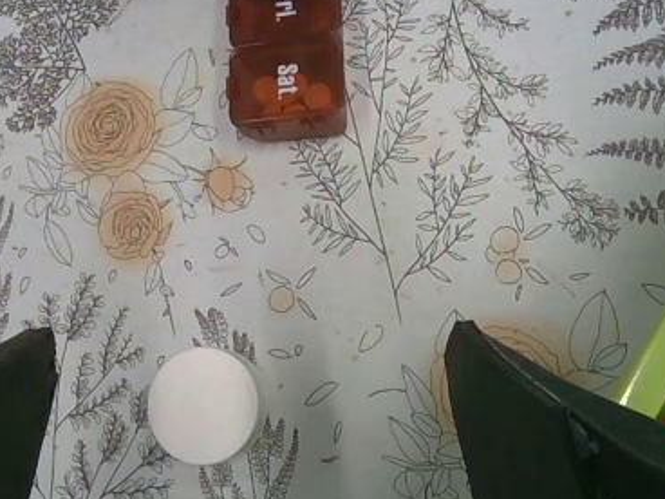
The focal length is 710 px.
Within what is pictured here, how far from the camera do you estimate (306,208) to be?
9.93 inches

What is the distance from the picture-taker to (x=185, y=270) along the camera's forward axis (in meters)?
0.254

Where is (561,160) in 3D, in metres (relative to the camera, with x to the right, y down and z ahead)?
(0.075, -0.029, 0.243)

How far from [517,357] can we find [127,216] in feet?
0.572

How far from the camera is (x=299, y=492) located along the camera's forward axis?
232 mm

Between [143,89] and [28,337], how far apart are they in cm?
16.2

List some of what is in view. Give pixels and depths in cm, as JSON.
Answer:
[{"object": "white bottle cap", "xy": [205, 405], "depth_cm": 23.0}]

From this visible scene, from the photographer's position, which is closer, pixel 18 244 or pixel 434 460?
pixel 434 460

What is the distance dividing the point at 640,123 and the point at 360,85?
0.307 ft

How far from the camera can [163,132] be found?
10.50 inches

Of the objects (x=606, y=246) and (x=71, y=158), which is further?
(x=71, y=158)

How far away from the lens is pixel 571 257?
0.236 m

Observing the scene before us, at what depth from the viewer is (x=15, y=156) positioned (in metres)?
0.274

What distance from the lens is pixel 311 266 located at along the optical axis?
9.74 inches

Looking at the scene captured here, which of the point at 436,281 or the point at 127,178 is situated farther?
the point at 127,178

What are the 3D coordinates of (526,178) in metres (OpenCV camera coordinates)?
(0.064, -0.024, 0.244)

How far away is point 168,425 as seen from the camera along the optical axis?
0.757 ft

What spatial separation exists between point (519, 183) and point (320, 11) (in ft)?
0.290
